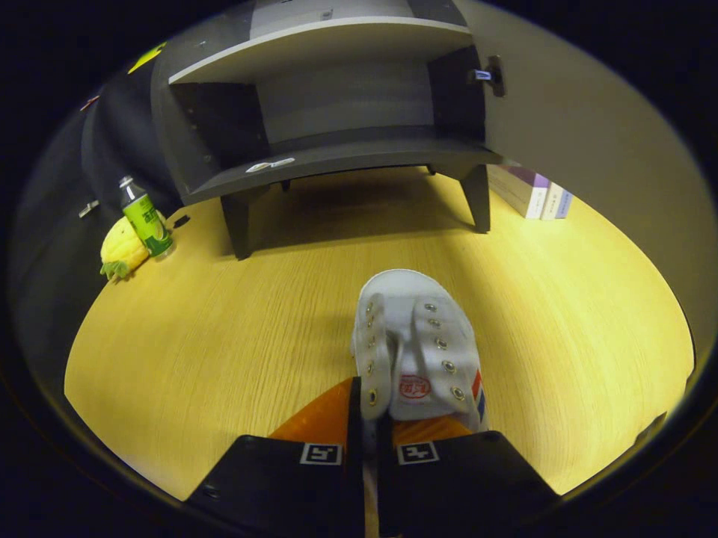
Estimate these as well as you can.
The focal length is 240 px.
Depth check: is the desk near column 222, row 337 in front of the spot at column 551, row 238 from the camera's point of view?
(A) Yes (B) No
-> (A) Yes
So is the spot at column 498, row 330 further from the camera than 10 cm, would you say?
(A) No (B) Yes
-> (B) Yes
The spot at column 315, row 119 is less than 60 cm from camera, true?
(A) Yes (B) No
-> (A) Yes
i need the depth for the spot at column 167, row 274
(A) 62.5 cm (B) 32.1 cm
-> (B) 32.1 cm
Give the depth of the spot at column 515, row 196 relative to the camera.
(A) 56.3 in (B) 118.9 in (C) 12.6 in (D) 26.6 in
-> (C) 12.6 in
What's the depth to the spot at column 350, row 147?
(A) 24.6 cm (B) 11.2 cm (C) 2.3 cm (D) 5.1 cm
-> (A) 24.6 cm
